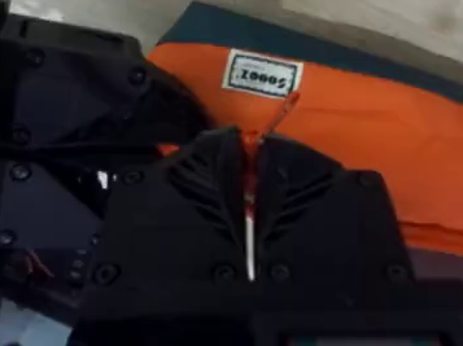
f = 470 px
Question: Could you tell me the width of the white label?
Answer: 0.019 m

Question: How long is the white label at its longest point?
Answer: 0.037 m

Question: Depth reading at the white label?
Answer: 0.234 m

